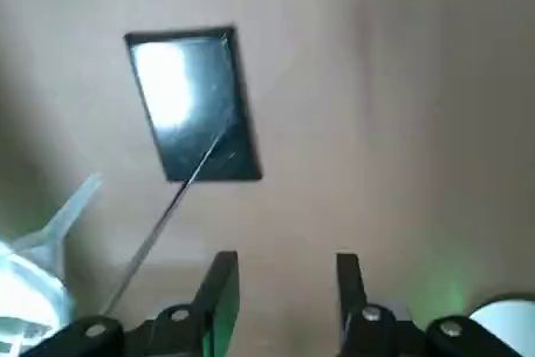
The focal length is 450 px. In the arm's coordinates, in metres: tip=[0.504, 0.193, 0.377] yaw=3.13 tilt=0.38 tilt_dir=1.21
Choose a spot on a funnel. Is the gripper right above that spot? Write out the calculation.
Funnel: at (0, 288)
Going straight down, the gripper lands at: (355, 7)
Gap right in the picture ≈ -0.167 m
Gap up in the picture ≈ -0.074 m
Picture right, in the arm's axes = (cos(yaw), sin(yaw)) = (cos(3.13), sin(3.13)) = (-1.000, 0.012)
Picture up, in the arm's axes = (-sin(yaw), cos(yaw)) = (-0.012, -1.000)
Move = gap right · picture right + gap up · picture up = -0.167 · (-1.000, 0.012) + (-0.074) · (-0.012, -1.000) = (0.168, 0.072) m
Goal = tip + move = (0.504, 0.193) + (0.168, 0.072) = (0.672, 0.265) m
Length of the move = √(0.168² + 0.072²) = 0.183 m
Lined up (within 0.02 m)? 0.183 ≥ 0.02, so no
